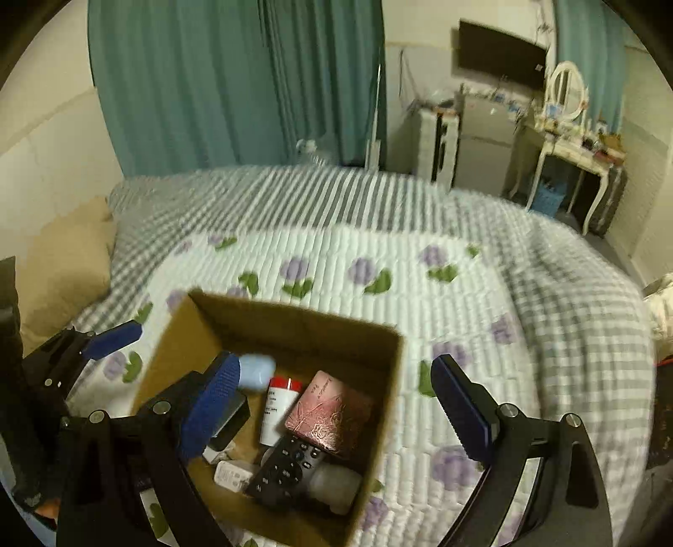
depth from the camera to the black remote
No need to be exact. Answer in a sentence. Relative to the camera, the black remote sits at a depth of 18 cm.
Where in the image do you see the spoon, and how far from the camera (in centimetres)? I can't spot any spoon.
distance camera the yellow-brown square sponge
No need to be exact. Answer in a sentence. I can't see the yellow-brown square sponge here.
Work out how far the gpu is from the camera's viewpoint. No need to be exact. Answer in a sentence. I don't see the gpu anywhere in the frame.
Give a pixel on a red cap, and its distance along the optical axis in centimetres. (285, 383), 25 cm
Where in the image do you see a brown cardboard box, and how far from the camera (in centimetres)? (295, 324), 24 cm
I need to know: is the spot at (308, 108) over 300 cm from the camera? no
